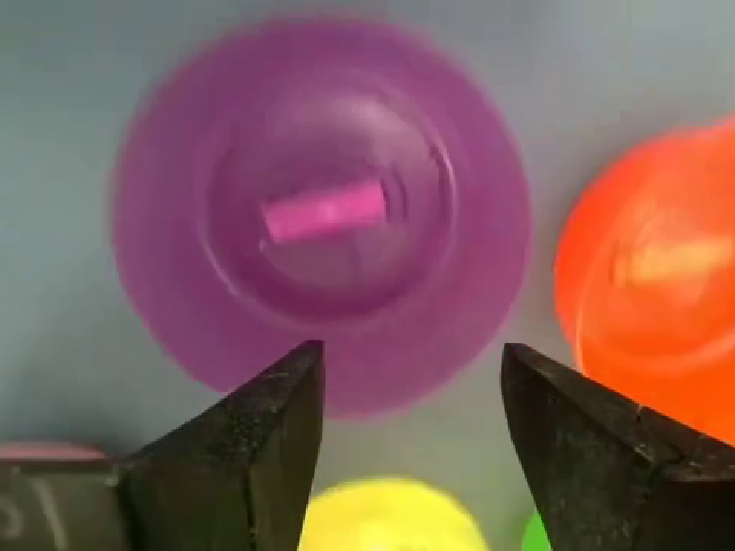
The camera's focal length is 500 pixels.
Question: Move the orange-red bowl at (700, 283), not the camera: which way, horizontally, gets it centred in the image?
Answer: Left

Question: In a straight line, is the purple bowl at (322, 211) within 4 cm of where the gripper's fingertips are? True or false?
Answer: False

